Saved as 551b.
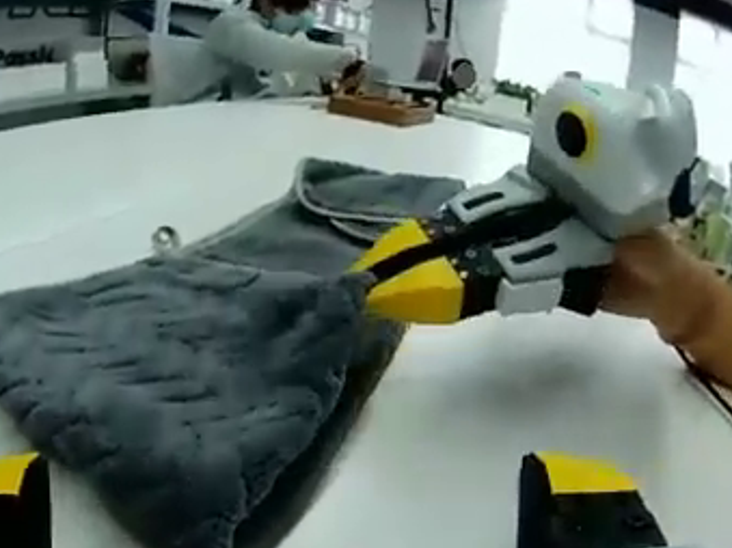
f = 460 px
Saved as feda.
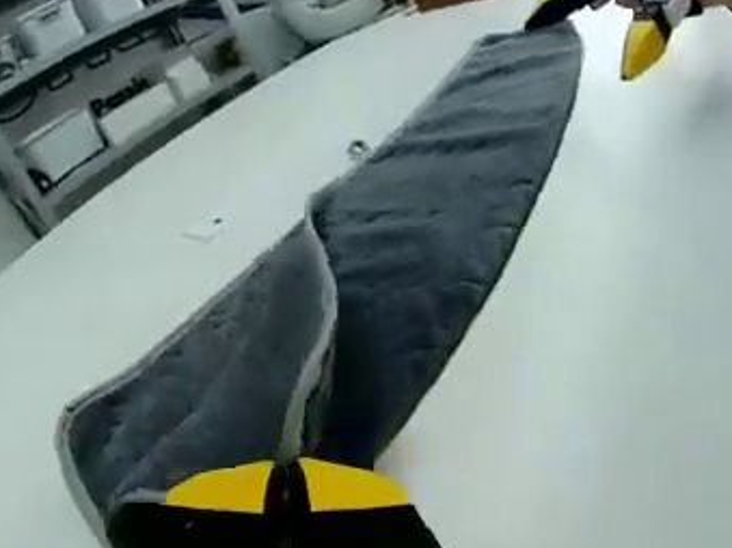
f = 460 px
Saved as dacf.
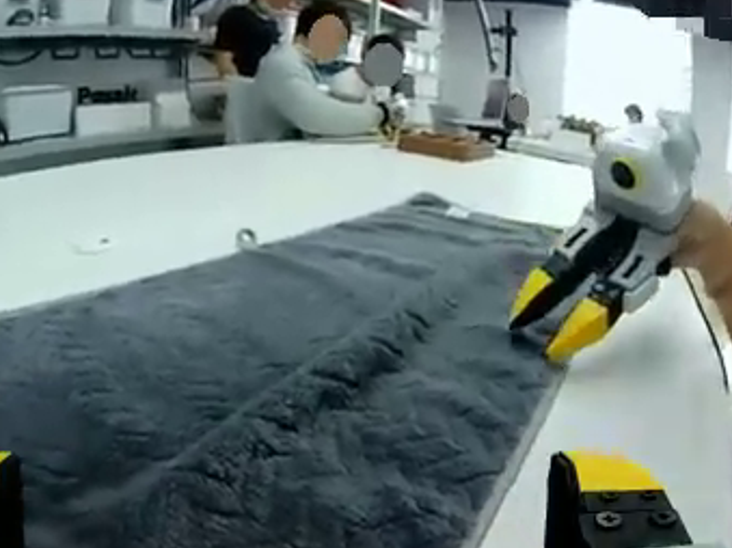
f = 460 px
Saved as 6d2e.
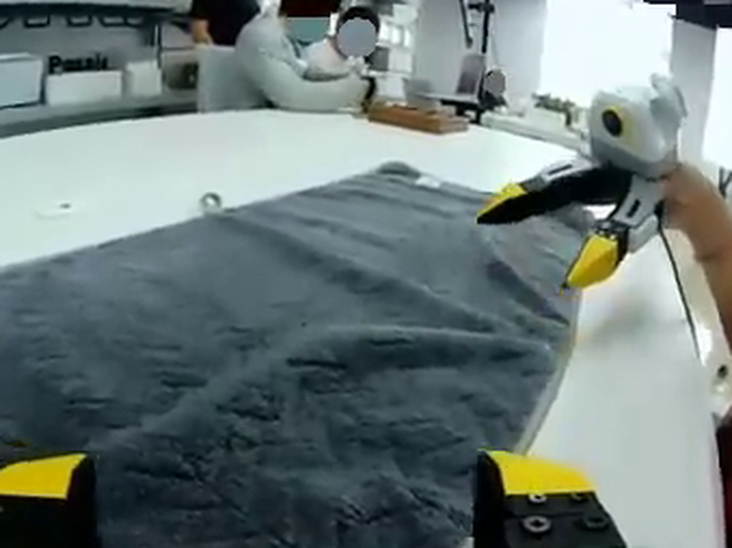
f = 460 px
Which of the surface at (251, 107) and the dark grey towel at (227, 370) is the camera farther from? surface at (251, 107)
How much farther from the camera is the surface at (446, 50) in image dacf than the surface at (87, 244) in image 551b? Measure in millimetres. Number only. 5286
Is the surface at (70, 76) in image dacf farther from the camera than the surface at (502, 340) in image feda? yes
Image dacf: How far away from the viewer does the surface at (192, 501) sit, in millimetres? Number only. 161
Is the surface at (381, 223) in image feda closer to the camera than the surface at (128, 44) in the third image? yes
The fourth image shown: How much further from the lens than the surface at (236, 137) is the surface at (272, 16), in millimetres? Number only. 634
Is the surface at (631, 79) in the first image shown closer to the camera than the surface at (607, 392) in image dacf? no
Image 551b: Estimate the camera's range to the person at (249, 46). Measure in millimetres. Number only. 1410
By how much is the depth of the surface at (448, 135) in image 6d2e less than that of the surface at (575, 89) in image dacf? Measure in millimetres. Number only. 3766
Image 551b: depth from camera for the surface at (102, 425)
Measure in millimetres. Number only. 134
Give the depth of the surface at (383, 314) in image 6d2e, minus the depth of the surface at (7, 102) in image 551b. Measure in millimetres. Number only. -1227
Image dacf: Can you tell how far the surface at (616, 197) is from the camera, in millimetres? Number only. 311
